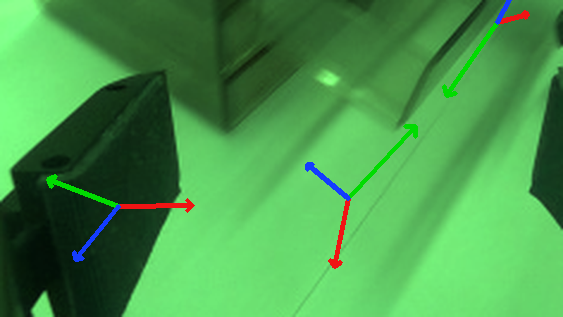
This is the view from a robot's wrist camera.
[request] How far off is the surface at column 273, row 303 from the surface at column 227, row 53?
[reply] 3.9 inches
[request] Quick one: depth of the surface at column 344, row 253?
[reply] 8.4 inches
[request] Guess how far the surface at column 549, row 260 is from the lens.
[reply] 8.5 inches
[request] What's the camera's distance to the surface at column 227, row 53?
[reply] 8.2 inches
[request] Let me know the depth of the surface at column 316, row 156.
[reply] 9.5 inches
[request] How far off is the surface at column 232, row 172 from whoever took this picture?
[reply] 9.3 inches
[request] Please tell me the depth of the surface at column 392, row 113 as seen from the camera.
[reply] 6.9 inches
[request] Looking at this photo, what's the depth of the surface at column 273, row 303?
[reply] 7.9 inches
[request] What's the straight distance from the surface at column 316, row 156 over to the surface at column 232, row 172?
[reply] 1.5 inches
